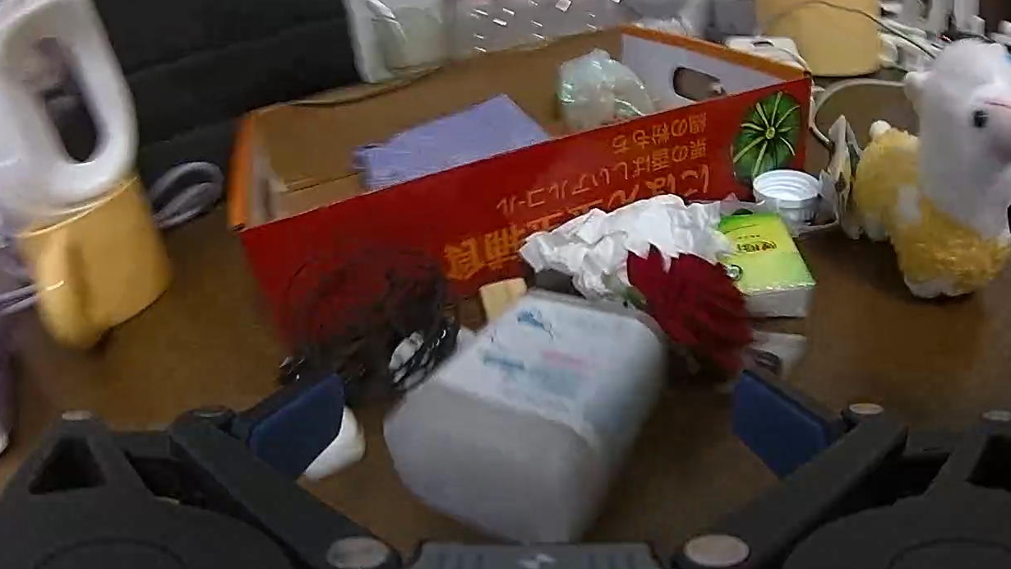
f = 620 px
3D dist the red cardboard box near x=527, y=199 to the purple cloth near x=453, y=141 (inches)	6.9
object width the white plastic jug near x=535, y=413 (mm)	65
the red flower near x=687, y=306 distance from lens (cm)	21.5
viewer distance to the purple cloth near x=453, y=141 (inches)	17.7
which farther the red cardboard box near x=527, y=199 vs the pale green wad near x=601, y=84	pale green wad
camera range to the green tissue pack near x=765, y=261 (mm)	264
